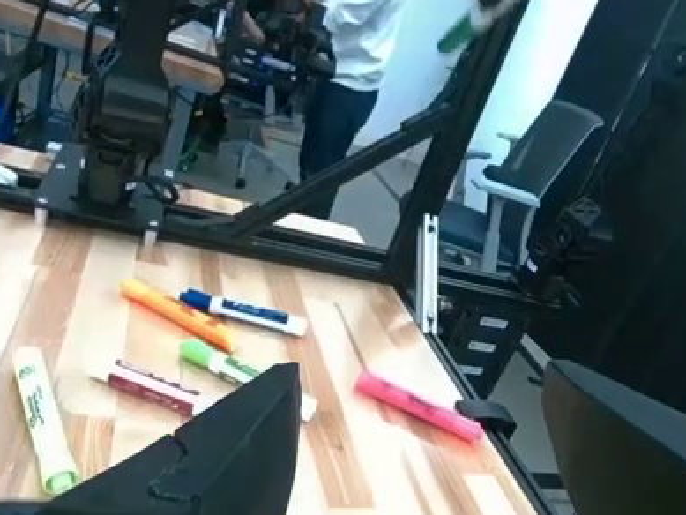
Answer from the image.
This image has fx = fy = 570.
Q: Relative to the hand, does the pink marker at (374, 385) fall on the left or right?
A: The pink marker at (374, 385) is positioned to the gripper's left.
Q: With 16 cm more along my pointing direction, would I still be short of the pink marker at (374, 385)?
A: yes
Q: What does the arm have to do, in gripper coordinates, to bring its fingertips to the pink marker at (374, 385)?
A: In the tool frame, the offset from the fingertips to the pink marker at (374, 385) is 1.3 cm left, 20.0 cm down and 35.8 cm forward.
